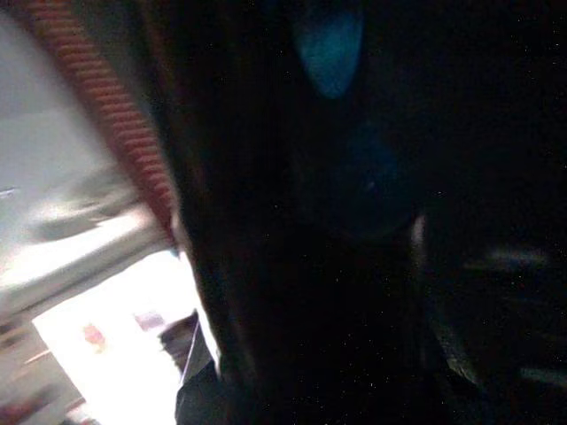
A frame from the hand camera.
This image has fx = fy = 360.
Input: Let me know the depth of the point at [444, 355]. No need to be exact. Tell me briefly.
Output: Roughly 7 cm from the viewpoint.
